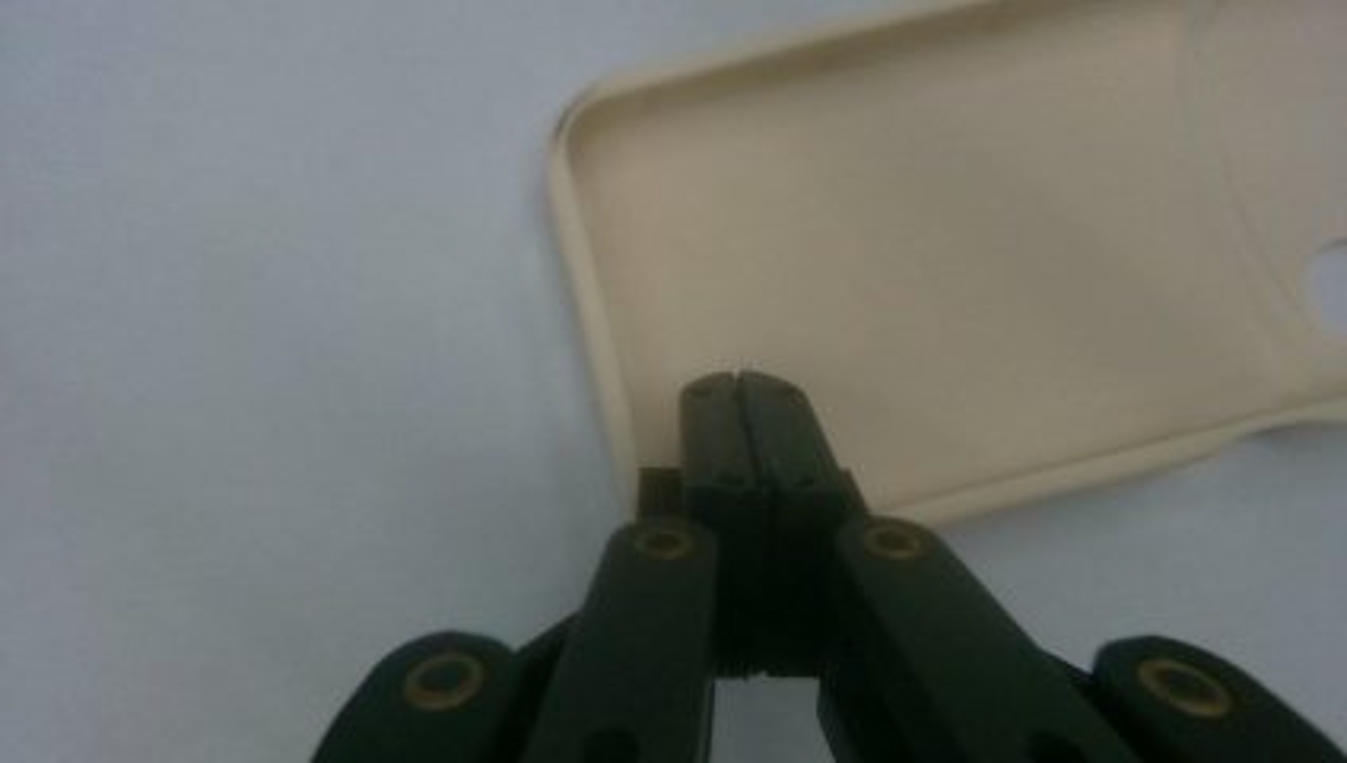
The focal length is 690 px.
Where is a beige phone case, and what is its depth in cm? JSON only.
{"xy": [973, 214], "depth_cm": 9.8}
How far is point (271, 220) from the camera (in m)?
0.121
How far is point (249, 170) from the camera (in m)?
0.122
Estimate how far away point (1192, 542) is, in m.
0.098
